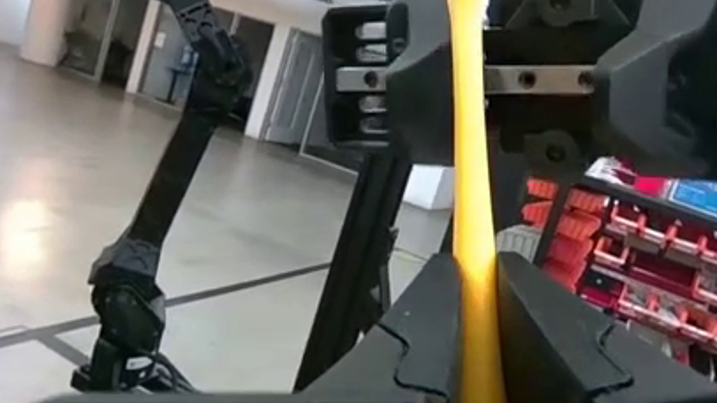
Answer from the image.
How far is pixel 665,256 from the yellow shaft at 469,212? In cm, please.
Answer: Around 217.3 cm
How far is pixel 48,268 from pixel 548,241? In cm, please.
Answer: Around 243.6 cm
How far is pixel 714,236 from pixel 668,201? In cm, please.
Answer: Around 19.6 cm
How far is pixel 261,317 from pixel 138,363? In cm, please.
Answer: Around 254.8 cm
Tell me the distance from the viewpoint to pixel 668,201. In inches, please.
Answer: Around 77.5 in
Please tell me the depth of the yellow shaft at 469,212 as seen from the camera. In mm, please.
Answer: Around 108 mm
